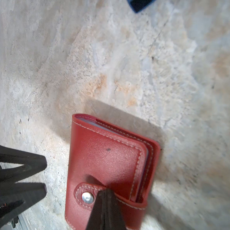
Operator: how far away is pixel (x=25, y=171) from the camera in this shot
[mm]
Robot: Somewhere near 127 millimeters.
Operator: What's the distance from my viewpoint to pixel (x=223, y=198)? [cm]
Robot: Estimated at 6.7 centimeters.
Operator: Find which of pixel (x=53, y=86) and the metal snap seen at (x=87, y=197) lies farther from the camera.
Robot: Pixel (x=53, y=86) is the more distant one.
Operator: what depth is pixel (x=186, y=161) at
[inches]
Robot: Somewhere near 3.0 inches.
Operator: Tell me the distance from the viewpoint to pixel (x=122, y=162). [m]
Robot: About 0.082 meters from the camera.
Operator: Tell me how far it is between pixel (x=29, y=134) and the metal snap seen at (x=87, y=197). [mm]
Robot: That's roughly 203 millimeters.
